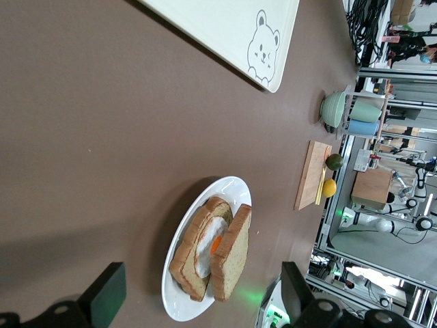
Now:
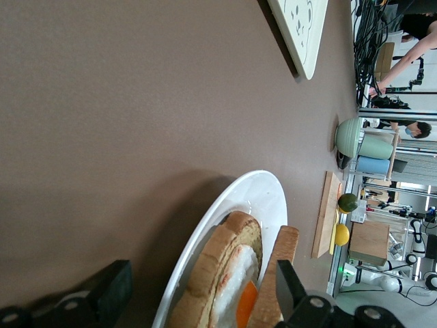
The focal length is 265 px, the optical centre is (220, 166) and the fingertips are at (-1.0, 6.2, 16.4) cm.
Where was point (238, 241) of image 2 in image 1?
[212, 215]
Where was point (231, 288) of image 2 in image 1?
[206, 240]
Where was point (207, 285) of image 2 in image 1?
[193, 239]
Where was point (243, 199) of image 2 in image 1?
[218, 190]
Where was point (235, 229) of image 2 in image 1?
[210, 209]
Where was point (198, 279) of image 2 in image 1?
[189, 236]
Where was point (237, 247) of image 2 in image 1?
[211, 219]
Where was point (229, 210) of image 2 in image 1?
[209, 196]
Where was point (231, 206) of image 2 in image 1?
[210, 195]
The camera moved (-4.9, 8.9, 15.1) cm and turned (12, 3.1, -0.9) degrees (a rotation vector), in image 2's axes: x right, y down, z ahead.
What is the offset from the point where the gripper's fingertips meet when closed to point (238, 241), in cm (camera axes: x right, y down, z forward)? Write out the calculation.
Match in image 1: (212, 215)
Lens distortion: small
With the camera's turn undone = (212, 215) rotated by (-12, -3.1, 0.9) degrees = (195, 276)
Disparity in x = 195 - 238 = -43 px
Pixels from centre = 195 - 220 = -25 px
Depth = (focal length × move right - pixels from centre × move ahead) / disparity = (265 × (-4.9) - (-25) × 15.1) / (-43) = (-1298.5 - (-377.5)) / (-43) = -921 / (-43) = 21.4 cm
Right of the camera = (x - centre x) × depth / focal length = (238 - 220) × 21.4 / 265 = 1.5 cm
Down from the camera = (y - centre y) × depth / focal length = (241 - 166) × 21.4 / 265 = 6.1 cm
From the fingertips = (right, down, depth) - fingertips = (1.5, 6.1, 21.4) - (-1.0, 6.2, 16.4) = (2.5, -0.1, 5.0) cm
Is that point where the fingertips would close? no
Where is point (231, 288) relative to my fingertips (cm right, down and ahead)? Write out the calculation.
Match in image 1: (206, 240)
Lens distortion: small
With the camera's turn undone = (206, 240) rotated by (-12, -3.1, 0.9) degrees = (188, 305)
Disparity in x = 188 - 231 = -43 px
Pixels from centre = 188 - 220 = -32 px
Depth = (focal length × move right - pixels from centre × move ahead) / disparity = (265 × (-4.9) - (-32) × 15.1) / (-43) = (-1298.5 - (-483.2)) / (-43) = -815.3 / (-43) = 19.0 cm
Right of the camera = (x - centre x) × depth / focal length = (231 - 220) × 19.0 / 265 = 0.8 cm
Down from the camera = (y - centre y) × depth / focal length = (288 - 166) × 19.0 / 265 = 8.7 cm
From the fingertips = (right, down, depth) - fingertips = (0.8, 8.7, 19.0) - (-1.0, 6.2, 16.4) = (1.8, 2.5, 2.6) cm
Is that point where the fingertips would close? no
